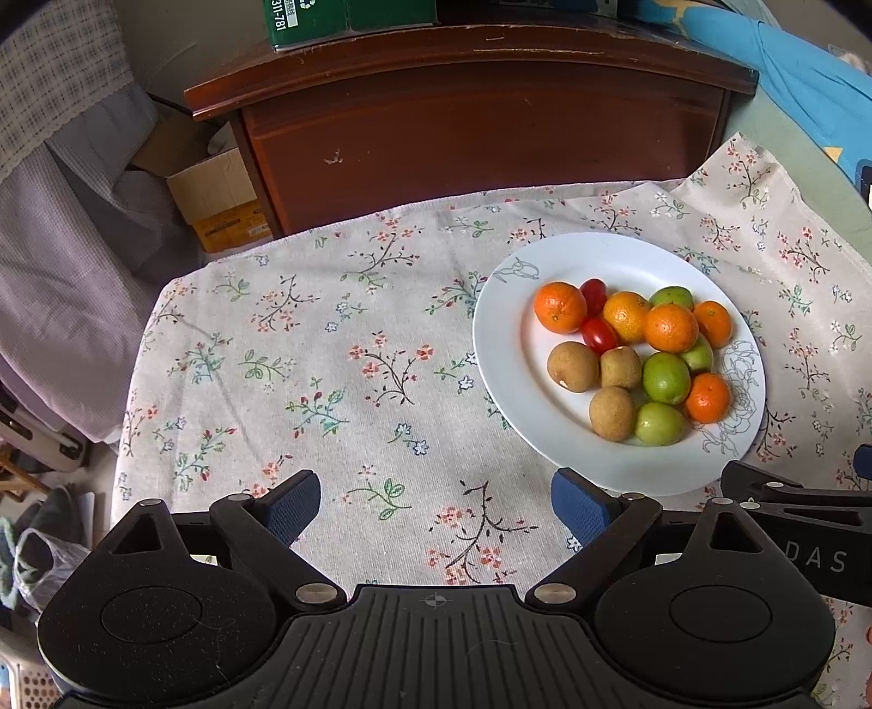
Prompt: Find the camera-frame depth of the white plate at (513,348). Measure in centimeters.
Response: 24 cm

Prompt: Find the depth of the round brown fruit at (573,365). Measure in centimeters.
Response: 21 cm

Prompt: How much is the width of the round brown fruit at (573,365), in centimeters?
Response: 3 cm

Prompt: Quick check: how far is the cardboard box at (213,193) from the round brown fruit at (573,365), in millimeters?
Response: 426 mm

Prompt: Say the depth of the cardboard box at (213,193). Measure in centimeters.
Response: 38 cm

